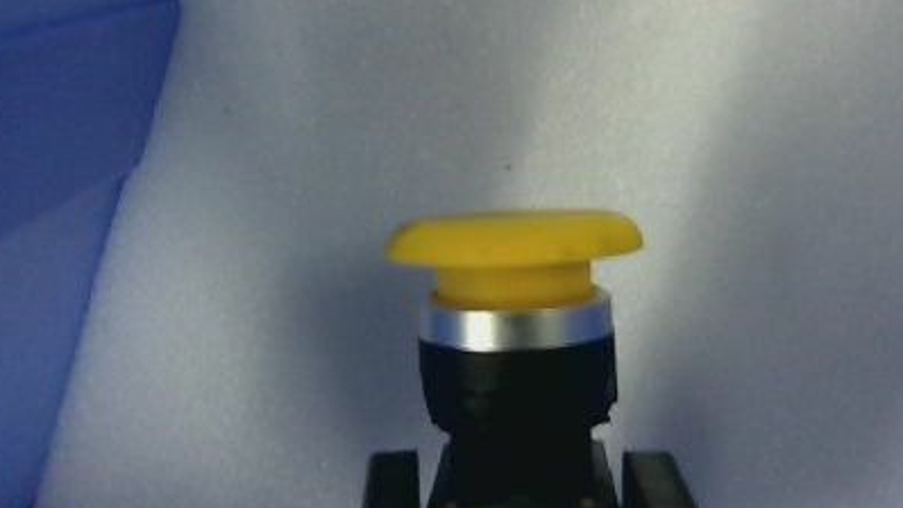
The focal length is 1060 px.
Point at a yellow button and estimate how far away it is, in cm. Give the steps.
Pixel: (495, 259)
Edge pixels: (405, 264), (616, 255)
Span in the image = √((616 - 405)² + (264 - 255)²) = 211 px
Physical span ≈ 3.1 cm
Distance = focal length × physical span / span in the image = 1060 × 3.1 / 211 = 15.6 cm
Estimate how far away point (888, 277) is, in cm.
19.3
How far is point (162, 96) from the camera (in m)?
0.195
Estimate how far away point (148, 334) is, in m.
0.205
